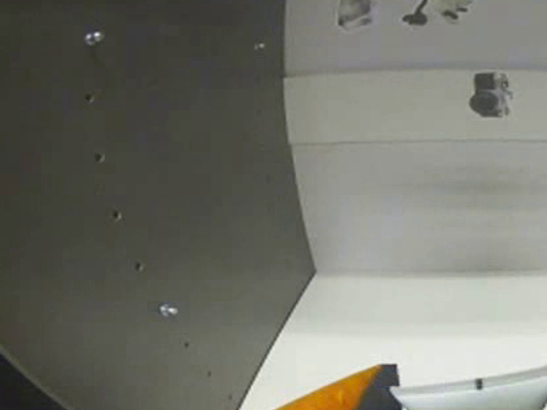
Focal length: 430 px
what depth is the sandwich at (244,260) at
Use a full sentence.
I don't see any sandwich in this image.
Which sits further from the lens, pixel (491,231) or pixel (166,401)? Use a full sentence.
Looking at pixel (166,401) and pixel (491,231), the one further back is pixel (491,231).
